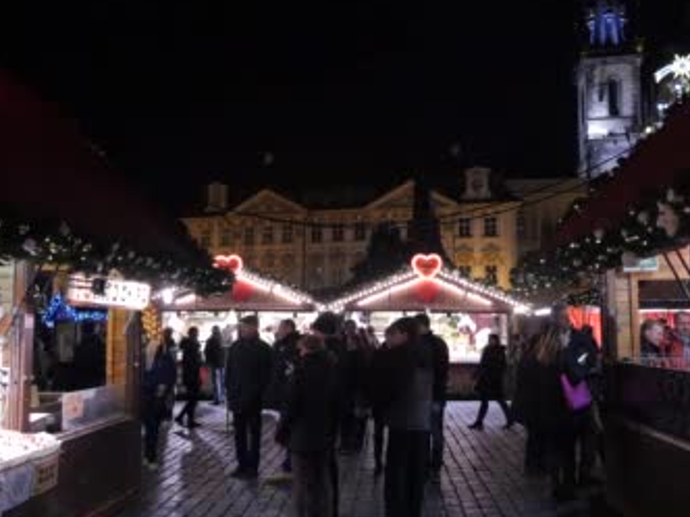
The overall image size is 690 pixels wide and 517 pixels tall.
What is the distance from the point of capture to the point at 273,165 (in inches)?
2248

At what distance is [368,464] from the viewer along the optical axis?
1062 centimetres

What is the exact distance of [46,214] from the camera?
5.79 m

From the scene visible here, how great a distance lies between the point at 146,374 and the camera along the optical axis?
11032 millimetres

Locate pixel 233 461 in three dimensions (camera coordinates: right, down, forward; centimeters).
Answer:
(-161, 294, 1067)

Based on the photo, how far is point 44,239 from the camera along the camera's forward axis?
5860 mm

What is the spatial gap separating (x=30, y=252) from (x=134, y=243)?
2.25 meters

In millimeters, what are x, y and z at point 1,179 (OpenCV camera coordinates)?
(-2391, -545, 5249)

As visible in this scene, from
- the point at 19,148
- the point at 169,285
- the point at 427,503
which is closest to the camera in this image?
the point at 19,148

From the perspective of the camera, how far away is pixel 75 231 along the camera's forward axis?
6.34 metres

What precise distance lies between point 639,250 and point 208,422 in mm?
10894

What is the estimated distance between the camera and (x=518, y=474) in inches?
380

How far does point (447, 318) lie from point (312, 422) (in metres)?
16.0

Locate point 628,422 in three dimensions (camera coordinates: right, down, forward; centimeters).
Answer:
(290, 168, 752)

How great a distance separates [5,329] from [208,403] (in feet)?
42.5

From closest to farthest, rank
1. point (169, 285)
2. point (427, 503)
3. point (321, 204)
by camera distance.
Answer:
point (427, 503), point (169, 285), point (321, 204)

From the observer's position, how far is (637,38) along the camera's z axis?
47.1m

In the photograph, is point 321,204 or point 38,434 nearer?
point 38,434

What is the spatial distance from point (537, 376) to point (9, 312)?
18.0 ft

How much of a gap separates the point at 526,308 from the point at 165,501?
42.3 feet

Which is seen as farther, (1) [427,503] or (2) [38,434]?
(1) [427,503]

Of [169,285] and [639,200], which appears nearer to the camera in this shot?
[639,200]

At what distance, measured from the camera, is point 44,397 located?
788 centimetres
